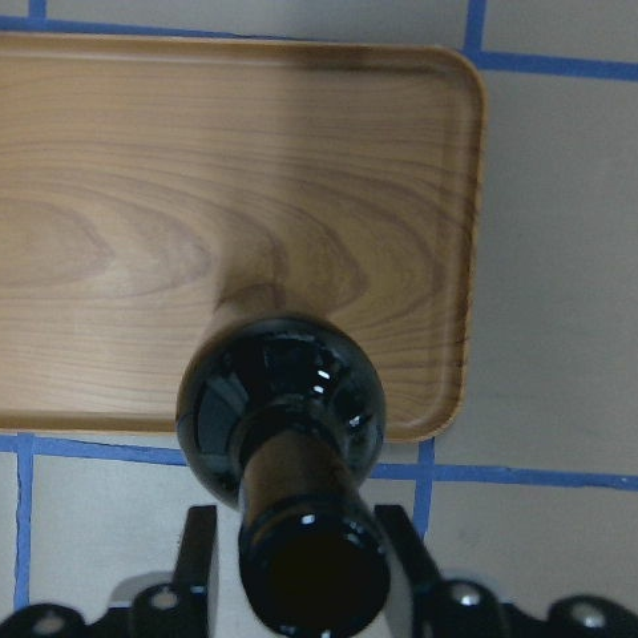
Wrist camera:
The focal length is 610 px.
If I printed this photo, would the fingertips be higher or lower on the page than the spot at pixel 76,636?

The fingertips are higher in the photo.

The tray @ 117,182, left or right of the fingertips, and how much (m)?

Centering the tool tip on the tray @ 117,182 calls for a sideways translation of 0.086 m left.

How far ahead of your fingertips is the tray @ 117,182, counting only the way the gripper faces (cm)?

To be level with the tray @ 117,182, the gripper must still advance 20.3 cm.

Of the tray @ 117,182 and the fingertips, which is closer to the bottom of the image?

The fingertips are closer to the bottom edge than the tray @ 117,182.

